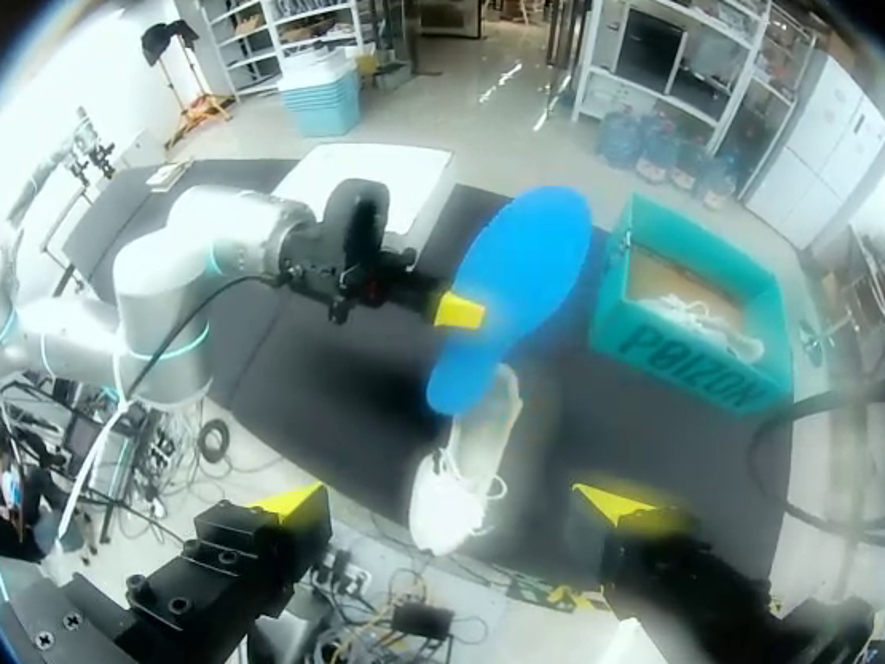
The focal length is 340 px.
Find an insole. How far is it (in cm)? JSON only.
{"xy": [504, 291], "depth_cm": 26.6}
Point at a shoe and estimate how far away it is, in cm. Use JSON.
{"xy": [463, 468], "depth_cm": 43.5}
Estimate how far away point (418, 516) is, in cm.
43.3
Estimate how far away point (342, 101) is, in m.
1.81
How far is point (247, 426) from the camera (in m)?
0.53
